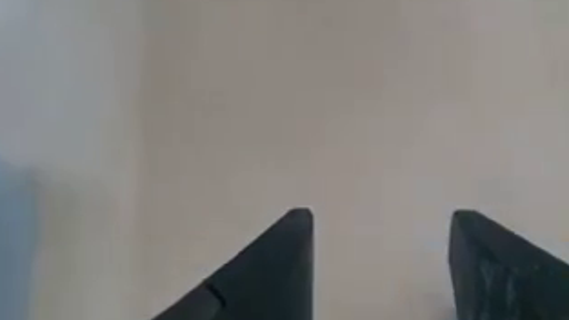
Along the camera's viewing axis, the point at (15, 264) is 21.1 cm out.
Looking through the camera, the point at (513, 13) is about 18.7 cm away.
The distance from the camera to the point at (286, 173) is 19.3 cm.
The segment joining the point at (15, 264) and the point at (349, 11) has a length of 14.6 cm.
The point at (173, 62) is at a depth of 22.3 cm.
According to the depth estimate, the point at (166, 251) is 19.7 cm from the camera.
